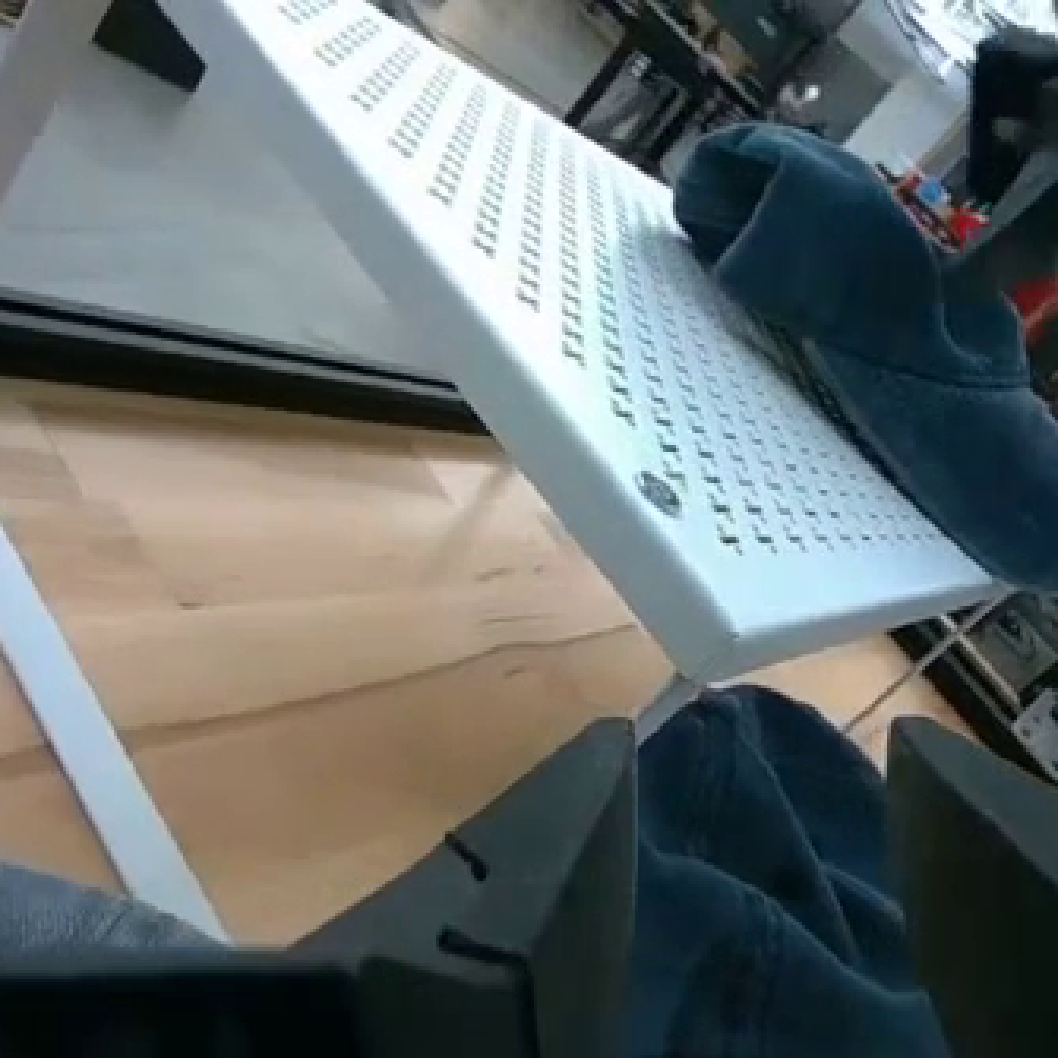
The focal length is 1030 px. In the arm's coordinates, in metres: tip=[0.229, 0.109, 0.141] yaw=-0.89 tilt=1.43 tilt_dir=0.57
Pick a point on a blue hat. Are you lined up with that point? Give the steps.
Blue hat: pixel (822, 257)
Where the gripper would land if lowered straight down: below the picture
Gap right in the picture ≈ 0.028 m
Gap up in the picture ≈ 0.236 m
Picture right, in the arm's axes = (cos(yaw), sin(yaw)) = (cos(-0.89), sin(-0.89)) = (0.629, -0.777)
Picture up, in the arm's axes = (-sin(yaw), cos(yaw)) = (0.777, 0.629)
Move = gap right × picture right + gap up × picture up = 0.028 × (0.629, -0.777) + 0.236 × (0.777, 0.629) = (0.201, 0.127) m
Goal = tip + move = (0.229, 0.109) + (0.201, 0.127) = (0.430, 0.236) m
Length of the move = √(0.201² + 0.127²) = 0.238 m
Lined up (within 0.02 m)? 0.238 ≥ 0.02, so no
